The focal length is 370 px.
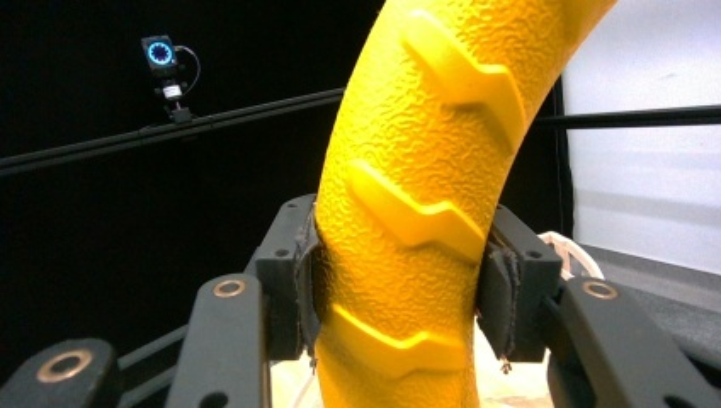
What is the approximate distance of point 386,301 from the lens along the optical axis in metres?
0.080

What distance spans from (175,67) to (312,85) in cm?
40.6

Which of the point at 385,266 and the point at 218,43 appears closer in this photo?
the point at 385,266

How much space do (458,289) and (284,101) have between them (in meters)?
1.129

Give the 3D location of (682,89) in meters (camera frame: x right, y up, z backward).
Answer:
(1.069, 0.379, -1.216)

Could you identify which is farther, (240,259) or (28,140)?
(240,259)

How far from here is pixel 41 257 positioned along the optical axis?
966mm

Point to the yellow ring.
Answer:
(408,223)

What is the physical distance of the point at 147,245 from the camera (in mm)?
1078

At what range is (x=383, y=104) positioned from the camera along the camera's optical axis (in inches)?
2.85

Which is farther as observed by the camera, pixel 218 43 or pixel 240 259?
pixel 240 259

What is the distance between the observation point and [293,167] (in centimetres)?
123.9

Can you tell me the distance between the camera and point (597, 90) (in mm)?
1411

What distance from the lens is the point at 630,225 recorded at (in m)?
1.558

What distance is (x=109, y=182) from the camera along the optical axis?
1001 mm

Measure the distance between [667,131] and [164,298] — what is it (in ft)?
6.022

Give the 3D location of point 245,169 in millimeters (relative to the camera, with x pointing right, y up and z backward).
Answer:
(-360, 109, -1166)

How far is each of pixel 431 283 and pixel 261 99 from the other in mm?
1167
